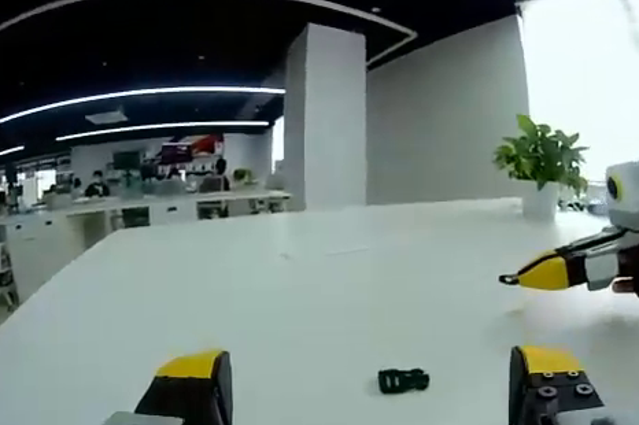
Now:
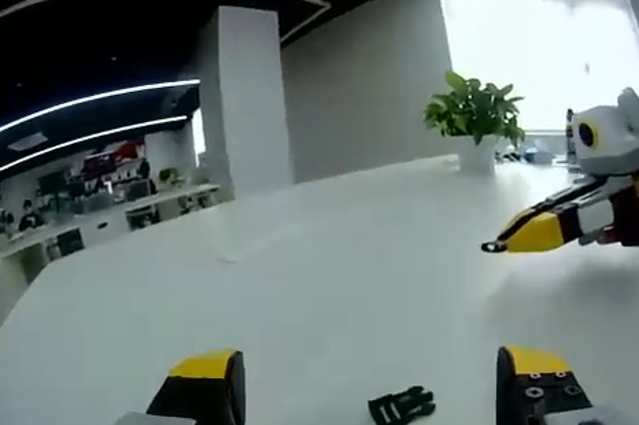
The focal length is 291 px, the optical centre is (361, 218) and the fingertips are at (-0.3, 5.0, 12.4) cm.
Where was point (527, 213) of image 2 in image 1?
[548, 254]
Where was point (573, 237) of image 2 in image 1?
[580, 282]
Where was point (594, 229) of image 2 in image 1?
[599, 279]
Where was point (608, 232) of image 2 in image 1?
[619, 283]
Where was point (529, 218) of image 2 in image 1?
[547, 259]
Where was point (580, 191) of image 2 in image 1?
[600, 240]
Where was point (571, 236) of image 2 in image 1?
[577, 281]
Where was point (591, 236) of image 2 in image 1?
[598, 284]
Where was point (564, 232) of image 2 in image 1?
[570, 276]
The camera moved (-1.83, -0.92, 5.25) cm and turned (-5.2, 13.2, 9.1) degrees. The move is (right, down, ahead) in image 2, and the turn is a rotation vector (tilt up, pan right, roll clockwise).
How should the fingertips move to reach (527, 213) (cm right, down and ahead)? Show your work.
Same point in image 1: (548, 254)
Lens distortion: too large to triangulate
Estimated depth ≈ 21.4 cm
Right of the camera ≈ 13.8 cm
Down from the camera ≈ -0.5 cm
Offset = (right, down, depth) − fingertips = (13.8, -0.5, 21.4) − (-0.3, 5.0, 12.4) = (14.1, -5.5, 9.0) cm
Between the fingers? no
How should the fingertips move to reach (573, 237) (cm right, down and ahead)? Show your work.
Same point in image 1: (580, 282)
Lens distortion: too large to triangulate
Estimated depth ≈ 18.7 cm
Right of the camera ≈ 17.0 cm
Down from the camera ≈ 1.5 cm
Offset = (right, down, depth) − fingertips = (17.0, 1.5, 18.7) − (-0.3, 5.0, 12.4) = (17.3, -3.5, 6.3) cm
Between the fingers? no
